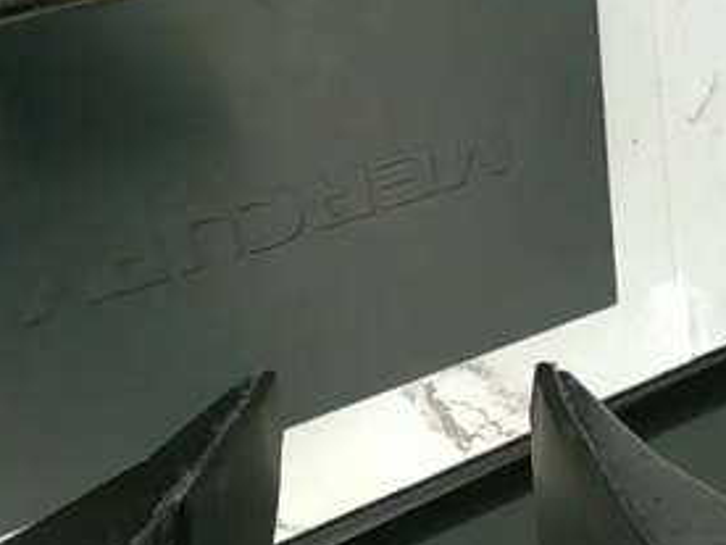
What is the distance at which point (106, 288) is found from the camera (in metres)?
0.202

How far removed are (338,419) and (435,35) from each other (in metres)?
0.106

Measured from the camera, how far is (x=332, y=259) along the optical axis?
0.218 m

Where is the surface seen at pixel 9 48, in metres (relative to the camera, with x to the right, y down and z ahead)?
(-0.061, -0.039, 0.180)

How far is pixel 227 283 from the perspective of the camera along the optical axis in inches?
8.31

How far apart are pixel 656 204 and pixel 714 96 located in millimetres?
32

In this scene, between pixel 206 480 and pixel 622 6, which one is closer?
pixel 206 480

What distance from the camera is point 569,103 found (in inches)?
8.80

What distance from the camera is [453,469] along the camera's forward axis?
0.287 m

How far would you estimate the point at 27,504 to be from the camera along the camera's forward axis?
0.213 meters

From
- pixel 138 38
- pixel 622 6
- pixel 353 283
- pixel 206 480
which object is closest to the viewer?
pixel 206 480

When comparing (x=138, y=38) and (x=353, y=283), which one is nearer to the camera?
(x=138, y=38)

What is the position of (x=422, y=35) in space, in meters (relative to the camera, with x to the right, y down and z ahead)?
(0.012, -0.047, 0.206)

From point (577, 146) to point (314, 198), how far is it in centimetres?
6.2

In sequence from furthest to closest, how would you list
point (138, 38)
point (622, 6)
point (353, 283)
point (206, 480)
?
1. point (622, 6)
2. point (353, 283)
3. point (138, 38)
4. point (206, 480)

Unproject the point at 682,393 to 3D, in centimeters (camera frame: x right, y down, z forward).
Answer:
(9.7, 3.7, 30.9)

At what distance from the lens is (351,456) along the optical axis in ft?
0.891

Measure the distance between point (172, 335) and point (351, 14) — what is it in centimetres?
7.3

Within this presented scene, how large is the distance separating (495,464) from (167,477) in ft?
0.656

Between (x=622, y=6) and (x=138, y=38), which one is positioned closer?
(x=138, y=38)

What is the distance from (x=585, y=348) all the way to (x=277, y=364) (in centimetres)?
10.2

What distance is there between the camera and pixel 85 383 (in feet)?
0.684

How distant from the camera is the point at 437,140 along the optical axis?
8.51 inches
